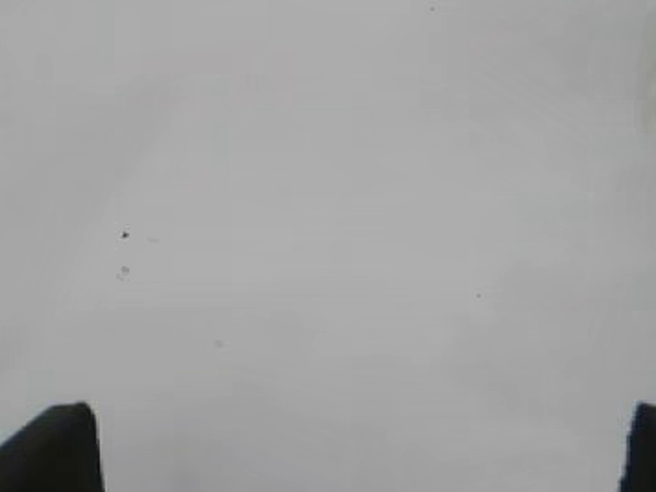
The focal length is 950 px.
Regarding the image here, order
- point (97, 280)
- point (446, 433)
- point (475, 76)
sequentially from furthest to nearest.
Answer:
point (475, 76), point (97, 280), point (446, 433)

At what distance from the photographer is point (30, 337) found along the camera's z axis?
1.344ft

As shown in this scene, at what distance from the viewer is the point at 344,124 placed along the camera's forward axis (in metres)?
0.470

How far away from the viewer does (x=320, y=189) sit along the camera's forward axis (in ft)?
1.466

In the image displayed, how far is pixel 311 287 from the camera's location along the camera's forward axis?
415 mm

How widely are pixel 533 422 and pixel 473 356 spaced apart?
0.120 feet

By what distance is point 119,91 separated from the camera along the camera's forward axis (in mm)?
493

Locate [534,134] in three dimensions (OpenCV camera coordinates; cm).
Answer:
(10.0, -5.4, 45.9)

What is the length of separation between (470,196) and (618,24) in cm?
14.2

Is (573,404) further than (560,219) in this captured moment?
No

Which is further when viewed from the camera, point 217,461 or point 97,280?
point 97,280

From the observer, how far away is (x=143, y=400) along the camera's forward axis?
0.389 m

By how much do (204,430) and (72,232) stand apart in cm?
12.1

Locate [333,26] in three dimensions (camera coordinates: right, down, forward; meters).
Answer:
(0.003, -0.117, 0.512)

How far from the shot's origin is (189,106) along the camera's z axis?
1.587 feet

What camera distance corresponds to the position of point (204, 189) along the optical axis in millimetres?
451

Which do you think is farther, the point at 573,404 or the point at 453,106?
the point at 453,106

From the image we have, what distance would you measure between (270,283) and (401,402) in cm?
8.1

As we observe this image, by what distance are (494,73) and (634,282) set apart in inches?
5.46

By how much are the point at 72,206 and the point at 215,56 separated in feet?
0.373

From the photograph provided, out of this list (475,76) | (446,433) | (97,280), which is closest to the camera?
(446,433)

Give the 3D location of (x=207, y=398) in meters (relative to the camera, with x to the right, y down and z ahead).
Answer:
(-0.048, 0.062, 0.387)

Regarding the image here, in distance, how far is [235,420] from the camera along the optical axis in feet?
1.249
